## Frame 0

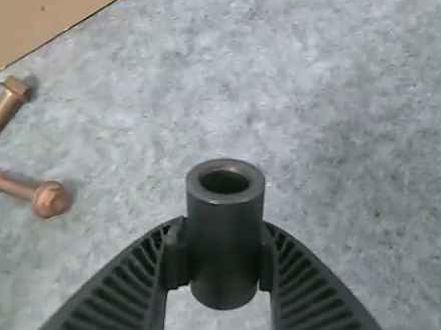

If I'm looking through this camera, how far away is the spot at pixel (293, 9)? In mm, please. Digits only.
259
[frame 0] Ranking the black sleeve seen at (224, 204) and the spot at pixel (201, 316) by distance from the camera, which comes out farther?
spot at pixel (201, 316)
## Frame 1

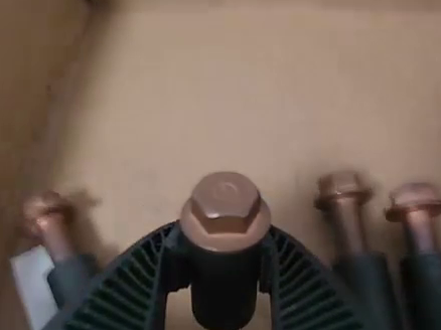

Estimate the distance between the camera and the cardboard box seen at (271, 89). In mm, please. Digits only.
198
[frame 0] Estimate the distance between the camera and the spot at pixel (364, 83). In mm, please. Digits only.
231
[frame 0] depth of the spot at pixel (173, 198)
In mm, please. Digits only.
244
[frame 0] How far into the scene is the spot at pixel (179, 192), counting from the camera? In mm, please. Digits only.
244
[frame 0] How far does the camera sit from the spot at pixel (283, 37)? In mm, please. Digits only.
255
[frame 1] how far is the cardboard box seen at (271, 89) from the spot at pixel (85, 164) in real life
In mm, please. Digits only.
85
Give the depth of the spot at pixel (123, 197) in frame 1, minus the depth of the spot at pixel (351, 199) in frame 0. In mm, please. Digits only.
-31
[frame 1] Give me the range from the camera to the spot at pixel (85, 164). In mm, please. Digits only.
193
